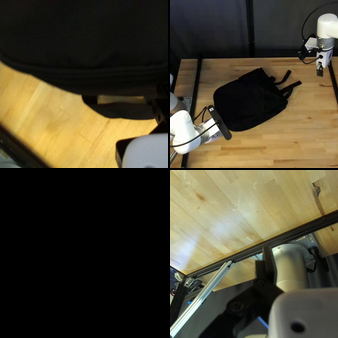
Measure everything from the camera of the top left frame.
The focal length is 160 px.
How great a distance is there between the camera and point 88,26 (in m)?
0.153

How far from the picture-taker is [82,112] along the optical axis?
0.278 metres

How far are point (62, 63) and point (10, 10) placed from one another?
96 mm

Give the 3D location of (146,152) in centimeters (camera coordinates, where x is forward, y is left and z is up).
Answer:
(6.9, -2.8, -3.0)

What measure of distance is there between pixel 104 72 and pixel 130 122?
141mm

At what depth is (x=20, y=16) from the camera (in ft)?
0.611

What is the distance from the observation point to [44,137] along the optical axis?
29.9cm

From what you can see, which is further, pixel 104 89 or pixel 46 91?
pixel 46 91

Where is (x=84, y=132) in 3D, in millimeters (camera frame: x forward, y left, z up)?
(275, -1, -81)

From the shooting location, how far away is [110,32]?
0.471 ft

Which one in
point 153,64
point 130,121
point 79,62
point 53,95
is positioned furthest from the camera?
point 53,95

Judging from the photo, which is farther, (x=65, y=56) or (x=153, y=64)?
(x=65, y=56)

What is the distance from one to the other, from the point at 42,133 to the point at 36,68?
17.2 cm

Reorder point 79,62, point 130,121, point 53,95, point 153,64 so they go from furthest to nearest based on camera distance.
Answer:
point 53,95
point 130,121
point 79,62
point 153,64

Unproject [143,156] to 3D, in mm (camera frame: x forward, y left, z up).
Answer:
(68, -26, -32)

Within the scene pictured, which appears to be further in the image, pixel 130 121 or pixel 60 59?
pixel 130 121

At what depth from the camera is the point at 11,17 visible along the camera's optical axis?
190 millimetres

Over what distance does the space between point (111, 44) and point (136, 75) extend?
0.034 m

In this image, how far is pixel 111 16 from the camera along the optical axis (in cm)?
14.6

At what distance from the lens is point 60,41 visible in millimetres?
161

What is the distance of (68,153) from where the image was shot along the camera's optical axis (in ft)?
0.924

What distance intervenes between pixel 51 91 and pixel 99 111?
9.5 cm

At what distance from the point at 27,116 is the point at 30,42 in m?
0.179
